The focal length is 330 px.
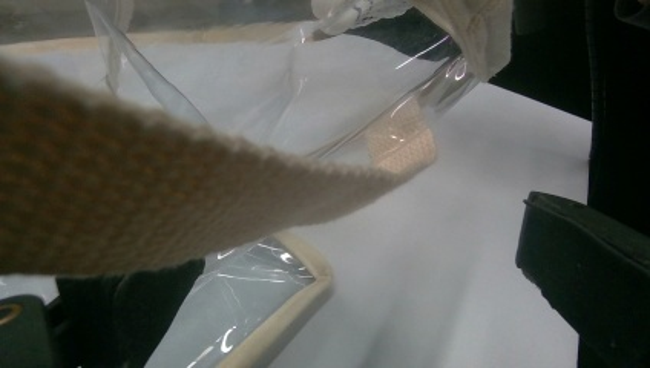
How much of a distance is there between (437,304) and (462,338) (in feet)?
0.07

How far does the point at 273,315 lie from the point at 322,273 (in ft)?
0.13

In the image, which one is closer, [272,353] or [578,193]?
[272,353]

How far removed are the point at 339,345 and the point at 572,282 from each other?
113mm

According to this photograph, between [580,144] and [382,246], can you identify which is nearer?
[382,246]

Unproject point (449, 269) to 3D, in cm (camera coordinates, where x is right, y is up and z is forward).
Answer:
(7.9, -5.4, 21.0)

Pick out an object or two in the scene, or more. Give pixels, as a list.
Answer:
- strap [155,207]

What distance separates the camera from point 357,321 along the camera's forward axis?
6.66 inches

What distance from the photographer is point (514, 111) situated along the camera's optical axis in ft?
1.59

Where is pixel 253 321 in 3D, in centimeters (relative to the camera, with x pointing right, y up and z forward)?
(-3.3, -6.3, 15.3)

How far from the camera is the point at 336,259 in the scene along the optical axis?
0.653 ft

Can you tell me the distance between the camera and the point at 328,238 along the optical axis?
8.33 inches

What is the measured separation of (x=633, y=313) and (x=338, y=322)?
0.414 ft

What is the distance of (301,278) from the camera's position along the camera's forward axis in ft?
0.57

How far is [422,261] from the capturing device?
0.21 meters

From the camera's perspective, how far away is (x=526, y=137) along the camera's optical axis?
16.18 inches

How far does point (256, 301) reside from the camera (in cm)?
16.1

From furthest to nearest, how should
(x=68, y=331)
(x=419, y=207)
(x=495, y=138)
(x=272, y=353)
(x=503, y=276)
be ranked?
(x=495, y=138), (x=419, y=207), (x=503, y=276), (x=272, y=353), (x=68, y=331)
